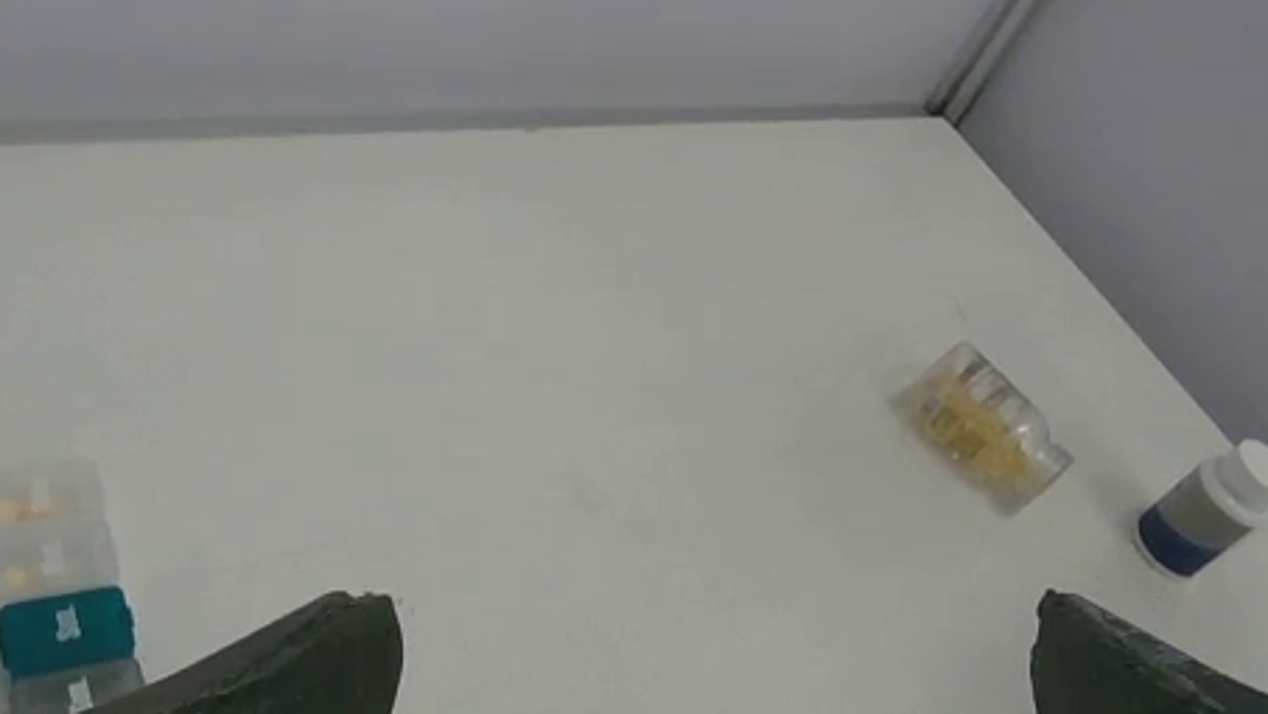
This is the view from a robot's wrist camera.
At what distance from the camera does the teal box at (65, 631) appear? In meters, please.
0.37
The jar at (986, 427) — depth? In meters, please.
0.63
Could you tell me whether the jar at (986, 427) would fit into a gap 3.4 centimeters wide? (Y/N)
N.
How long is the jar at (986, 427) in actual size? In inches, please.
4
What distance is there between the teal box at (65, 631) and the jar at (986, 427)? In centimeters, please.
46
